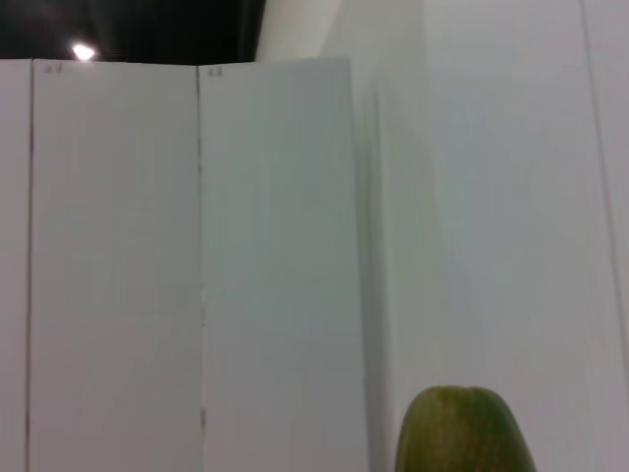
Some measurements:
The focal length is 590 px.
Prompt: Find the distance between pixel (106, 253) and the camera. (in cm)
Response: 143.0 cm

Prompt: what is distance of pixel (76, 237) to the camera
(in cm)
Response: 142.7 cm

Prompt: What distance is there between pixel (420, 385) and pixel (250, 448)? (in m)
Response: 0.517 m

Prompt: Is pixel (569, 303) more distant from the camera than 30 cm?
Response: Yes

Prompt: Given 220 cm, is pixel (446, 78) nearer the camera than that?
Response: Yes

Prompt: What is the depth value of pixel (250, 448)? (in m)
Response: 1.370 m

